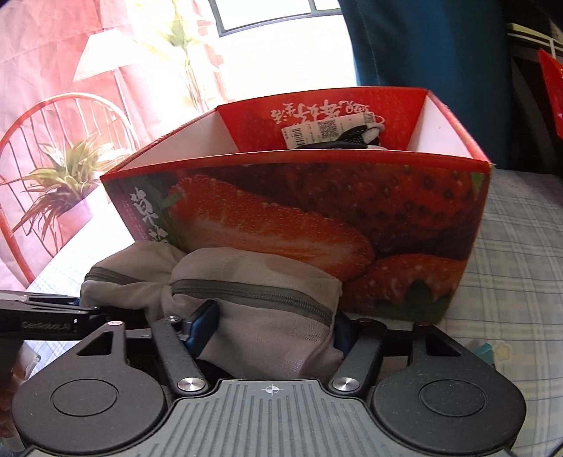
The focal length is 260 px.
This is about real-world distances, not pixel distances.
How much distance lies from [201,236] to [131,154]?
0.538m

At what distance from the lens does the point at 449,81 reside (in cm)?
26.9

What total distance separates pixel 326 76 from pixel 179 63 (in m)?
1.362

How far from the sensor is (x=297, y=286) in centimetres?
12.8

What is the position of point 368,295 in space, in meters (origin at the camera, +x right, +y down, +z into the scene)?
(0.068, 0.035, 0.169)

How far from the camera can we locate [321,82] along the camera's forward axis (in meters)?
1.635

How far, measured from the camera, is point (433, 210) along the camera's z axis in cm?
10.9

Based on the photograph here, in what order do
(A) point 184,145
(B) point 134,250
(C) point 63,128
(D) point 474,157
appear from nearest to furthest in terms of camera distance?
(D) point 474,157 → (B) point 134,250 → (A) point 184,145 → (C) point 63,128

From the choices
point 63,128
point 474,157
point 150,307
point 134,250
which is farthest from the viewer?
point 63,128

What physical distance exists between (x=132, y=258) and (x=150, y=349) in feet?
0.378

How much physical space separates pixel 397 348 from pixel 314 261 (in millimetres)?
95

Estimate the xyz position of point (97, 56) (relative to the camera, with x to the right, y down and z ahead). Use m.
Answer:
(-0.414, -0.458, 0.403)

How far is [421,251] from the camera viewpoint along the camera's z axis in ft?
0.418

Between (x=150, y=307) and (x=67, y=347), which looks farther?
(x=67, y=347)

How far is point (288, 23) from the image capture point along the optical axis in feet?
4.487

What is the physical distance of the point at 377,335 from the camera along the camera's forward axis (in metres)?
0.079

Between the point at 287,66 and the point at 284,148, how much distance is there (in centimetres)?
168.3

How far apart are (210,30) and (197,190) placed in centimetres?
94.5

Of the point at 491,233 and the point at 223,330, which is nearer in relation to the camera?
the point at 223,330

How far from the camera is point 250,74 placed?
1652 millimetres

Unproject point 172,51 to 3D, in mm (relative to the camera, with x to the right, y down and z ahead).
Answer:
(-295, -595, 602)

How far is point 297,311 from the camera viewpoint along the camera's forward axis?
122mm
